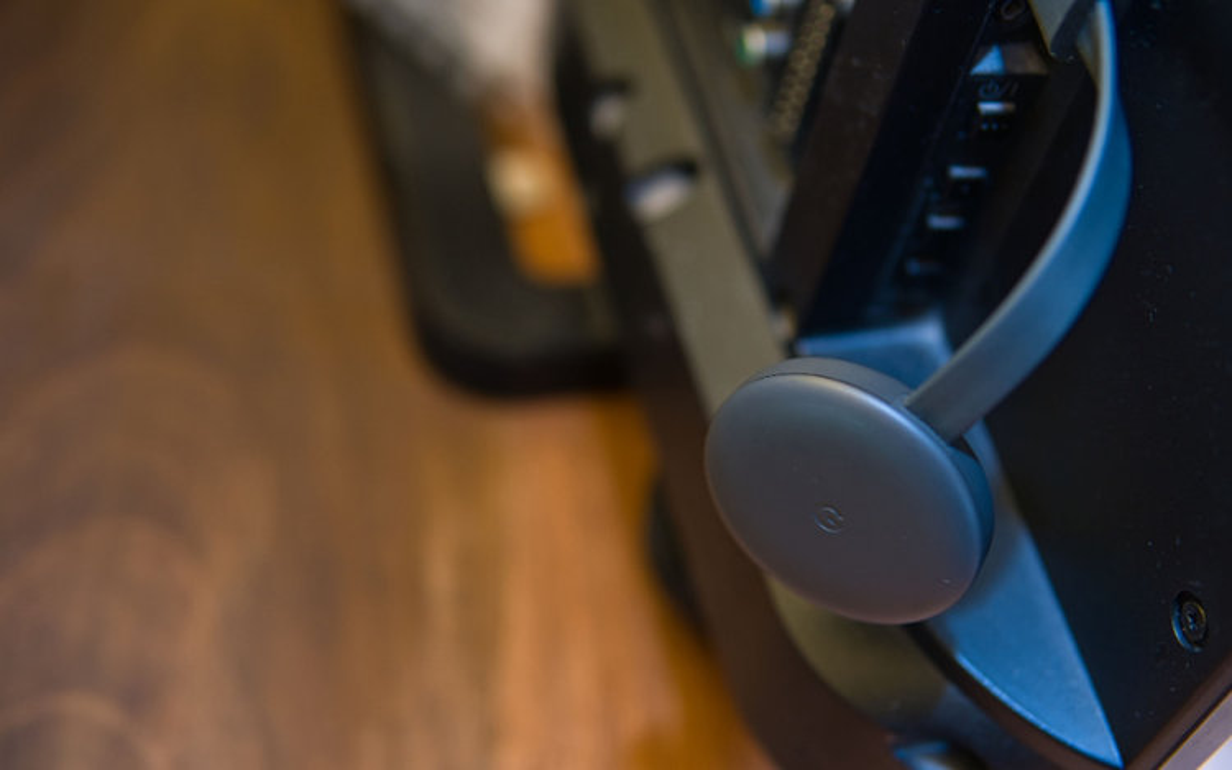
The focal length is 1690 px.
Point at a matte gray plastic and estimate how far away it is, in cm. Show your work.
Position in the image: (848, 491)
Edges: (730, 399), (969, 583)
Apparent size = sqrt((969 - 730)^2 + (583 - 399)^2) = 302 px
Real size ≈ 5.1 cm
Distance from the camera = focal length * real size / apparent size = 1690 * 5.1 / 302 = 28.5 cm
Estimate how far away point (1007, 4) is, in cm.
30.2
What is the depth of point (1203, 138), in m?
0.274
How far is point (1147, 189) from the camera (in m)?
0.287
